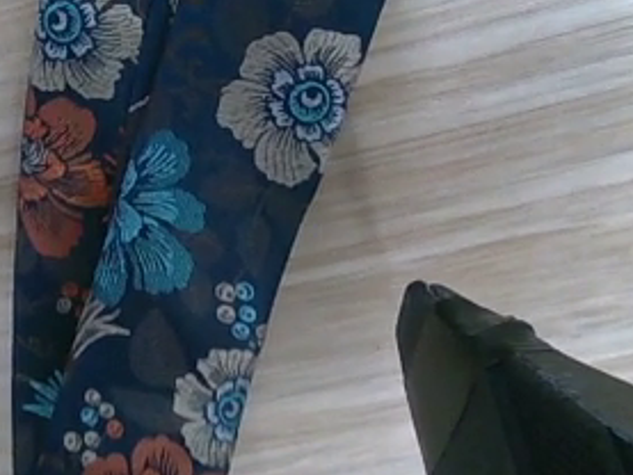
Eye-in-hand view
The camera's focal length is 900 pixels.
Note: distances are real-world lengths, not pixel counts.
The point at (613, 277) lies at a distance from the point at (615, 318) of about 0.8 centimetres.
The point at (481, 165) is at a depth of 15.9 centimetres.
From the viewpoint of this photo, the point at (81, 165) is 14.8 centimetres away.
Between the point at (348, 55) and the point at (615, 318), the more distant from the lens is the point at (615, 318).
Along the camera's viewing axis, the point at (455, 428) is 13.1 centimetres out.
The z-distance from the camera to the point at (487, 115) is 15.6 centimetres.
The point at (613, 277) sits 16.8 centimetres from the camera.
